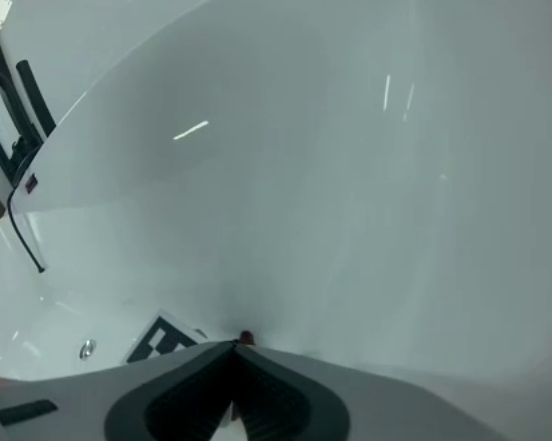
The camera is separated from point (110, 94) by 17 centimeters.
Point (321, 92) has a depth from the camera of 16 centimeters.
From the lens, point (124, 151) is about 20 centimeters away.
